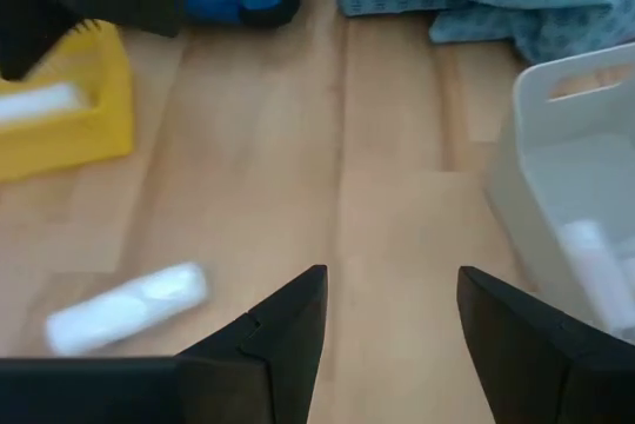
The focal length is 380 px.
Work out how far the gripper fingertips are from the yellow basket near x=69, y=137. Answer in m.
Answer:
0.243 m.
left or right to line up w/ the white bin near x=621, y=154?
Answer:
That's right.
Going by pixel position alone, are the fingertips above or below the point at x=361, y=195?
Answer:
In the camera image, the fingertips are below the point at x=361, y=195.
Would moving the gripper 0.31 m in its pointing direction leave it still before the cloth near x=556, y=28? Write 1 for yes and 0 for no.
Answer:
0
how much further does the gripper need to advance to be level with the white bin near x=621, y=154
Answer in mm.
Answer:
Approximately 176 mm.
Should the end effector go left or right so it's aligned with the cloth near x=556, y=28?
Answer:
Pretty sure it's right.
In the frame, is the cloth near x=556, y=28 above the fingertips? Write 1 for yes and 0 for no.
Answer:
1.
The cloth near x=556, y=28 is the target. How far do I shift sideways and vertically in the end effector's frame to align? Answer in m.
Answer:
It's 0.130 m right and 0.085 m up in the gripper's frame.
